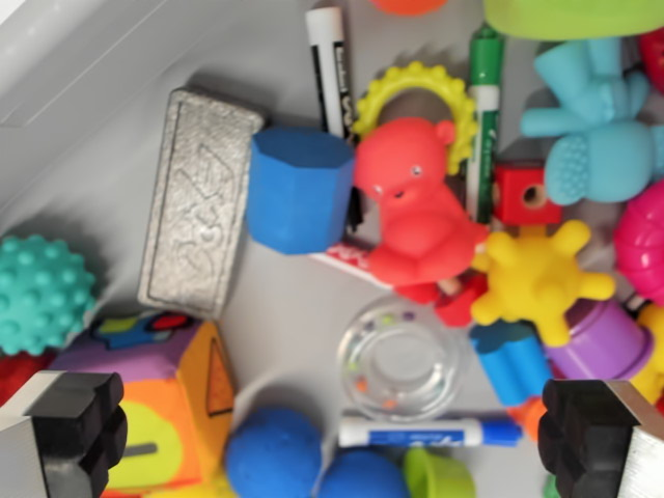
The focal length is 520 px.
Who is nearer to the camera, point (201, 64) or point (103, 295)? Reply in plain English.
Of the two, point (201, 64) and point (103, 295), the one nearest the camera is point (201, 64).
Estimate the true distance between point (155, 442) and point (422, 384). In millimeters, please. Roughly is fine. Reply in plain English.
The actual distance between point (155, 442) and point (422, 384) is close to 169 millimetres.
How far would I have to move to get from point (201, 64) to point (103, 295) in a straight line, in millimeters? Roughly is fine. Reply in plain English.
In the real scene, point (201, 64) and point (103, 295) are separated by 159 millimetres, point to point.
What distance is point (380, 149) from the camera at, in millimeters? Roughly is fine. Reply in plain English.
The depth at point (380, 149) is 266 millimetres.
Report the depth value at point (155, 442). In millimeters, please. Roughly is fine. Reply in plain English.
The estimated depth of point (155, 442) from the camera is 284 millimetres.
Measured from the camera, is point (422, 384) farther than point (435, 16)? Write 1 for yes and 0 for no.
1
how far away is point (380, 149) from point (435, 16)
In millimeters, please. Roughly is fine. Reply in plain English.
From point (435, 16) to point (380, 149) it is 82 millimetres.
